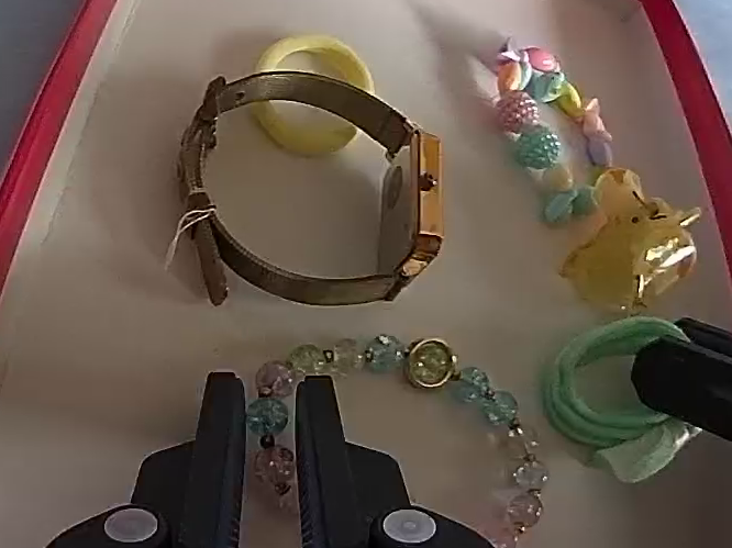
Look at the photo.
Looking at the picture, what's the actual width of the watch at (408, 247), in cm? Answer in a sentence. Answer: To grasp the watch at (408, 247), the gripper must open about 5.6cm.
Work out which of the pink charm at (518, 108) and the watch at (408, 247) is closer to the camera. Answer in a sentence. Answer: Depth-wise, of the pink charm at (518, 108) and the watch at (408, 247), the nearer is the watch.
